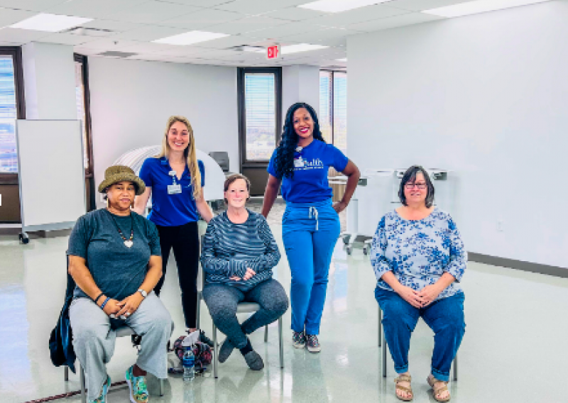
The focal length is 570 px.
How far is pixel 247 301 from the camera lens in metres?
3.11

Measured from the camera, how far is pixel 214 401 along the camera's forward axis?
2830 millimetres

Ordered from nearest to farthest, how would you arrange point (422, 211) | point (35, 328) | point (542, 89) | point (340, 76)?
1. point (422, 211)
2. point (35, 328)
3. point (542, 89)
4. point (340, 76)

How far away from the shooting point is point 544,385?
2.99m

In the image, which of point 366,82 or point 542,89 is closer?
point 542,89

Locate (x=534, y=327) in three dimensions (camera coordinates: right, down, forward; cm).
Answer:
(175, 88, 394)

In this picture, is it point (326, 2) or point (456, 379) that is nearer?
point (456, 379)

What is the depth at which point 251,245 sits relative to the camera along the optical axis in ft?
10.4

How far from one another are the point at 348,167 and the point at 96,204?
6912 millimetres

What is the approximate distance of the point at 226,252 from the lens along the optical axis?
3.14 m

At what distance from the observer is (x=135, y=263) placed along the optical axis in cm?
282

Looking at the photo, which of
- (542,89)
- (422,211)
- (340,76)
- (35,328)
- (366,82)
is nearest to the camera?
(422,211)

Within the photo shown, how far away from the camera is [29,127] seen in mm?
7301

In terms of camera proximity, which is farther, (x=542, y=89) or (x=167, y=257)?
(x=542, y=89)

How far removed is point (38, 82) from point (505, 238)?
6.32m

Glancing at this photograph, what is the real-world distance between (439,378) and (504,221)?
11.1ft

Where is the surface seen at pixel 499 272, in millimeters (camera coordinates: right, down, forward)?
(2119, 702, 5566)

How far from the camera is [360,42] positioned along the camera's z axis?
7039 millimetres

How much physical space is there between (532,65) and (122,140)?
6.79 m

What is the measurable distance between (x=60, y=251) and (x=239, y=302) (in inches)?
177

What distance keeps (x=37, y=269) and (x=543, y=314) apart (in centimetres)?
481

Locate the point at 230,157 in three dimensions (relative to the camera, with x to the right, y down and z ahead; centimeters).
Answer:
(-105, -87, 1108)

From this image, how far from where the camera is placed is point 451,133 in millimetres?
6184
